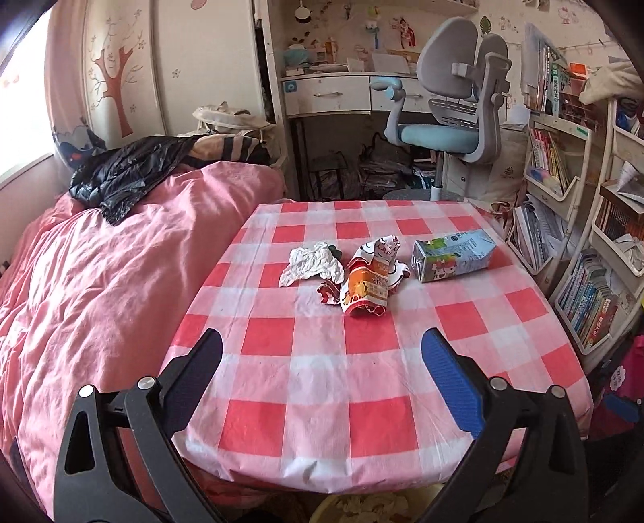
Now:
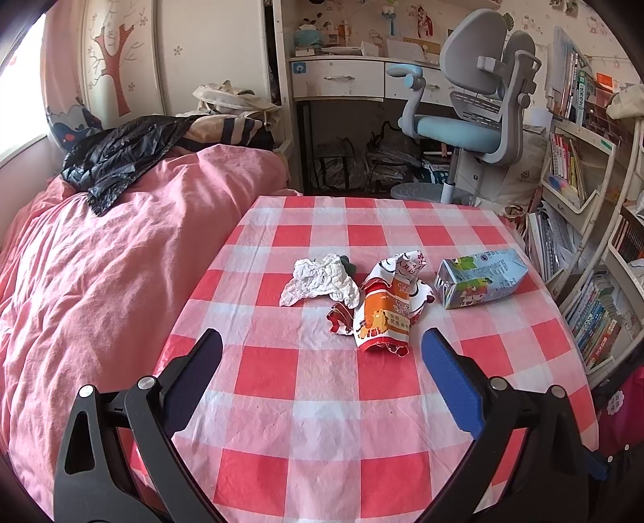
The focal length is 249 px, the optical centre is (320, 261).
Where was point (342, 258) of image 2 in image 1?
[330, 246]
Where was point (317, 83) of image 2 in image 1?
[307, 100]
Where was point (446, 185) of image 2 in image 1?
[433, 188]
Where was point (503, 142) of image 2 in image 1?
[481, 141]
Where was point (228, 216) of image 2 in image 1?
[233, 221]
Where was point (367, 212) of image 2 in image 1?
[353, 211]
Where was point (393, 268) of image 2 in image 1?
[371, 250]
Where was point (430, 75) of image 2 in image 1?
[411, 85]
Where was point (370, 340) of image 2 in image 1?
[352, 304]
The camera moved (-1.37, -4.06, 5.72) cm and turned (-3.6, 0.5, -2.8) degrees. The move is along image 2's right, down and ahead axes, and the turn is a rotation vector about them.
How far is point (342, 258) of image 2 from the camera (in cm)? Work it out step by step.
Match in image 1: (330, 246)
Lens distortion: small
With the camera's turn undone = (330, 246) rotated by (3.6, -0.5, 2.8) degrees = (329, 231)
Shift in y = 231 - 258 = -27 px
Pixels from centre = 231 - 261 = -30 px
Depth = (focal length * move down - pixels from centre * move ahead) / shift = (249 * (-4.06) - (-30) * 5.72) / (-27) = (-1010.94 - (-171.6)) / (-27) = -839.34 / (-27) = 31.1 cm
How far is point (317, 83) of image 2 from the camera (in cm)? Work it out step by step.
Match in image 1: (307, 100)
Lens distortion: too large to triangulate
Depth ≈ 88.5 cm
